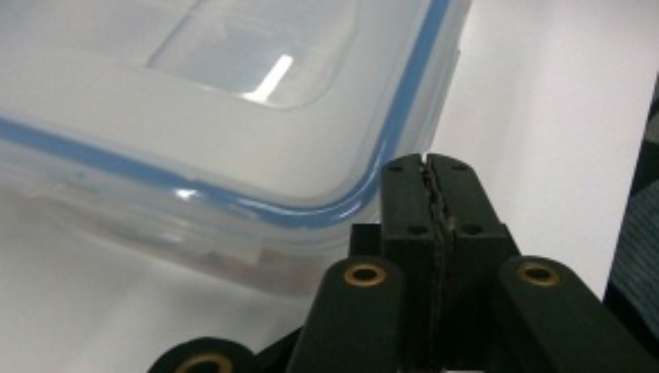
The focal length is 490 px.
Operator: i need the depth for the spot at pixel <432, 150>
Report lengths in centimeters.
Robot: 18.1 centimeters
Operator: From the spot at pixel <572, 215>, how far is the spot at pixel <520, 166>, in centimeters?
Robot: 2.6 centimeters
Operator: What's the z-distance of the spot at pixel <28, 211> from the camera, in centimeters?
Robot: 17.3 centimeters
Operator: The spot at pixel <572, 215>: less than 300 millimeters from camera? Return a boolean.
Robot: true
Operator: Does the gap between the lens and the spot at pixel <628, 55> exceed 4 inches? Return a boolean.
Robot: true
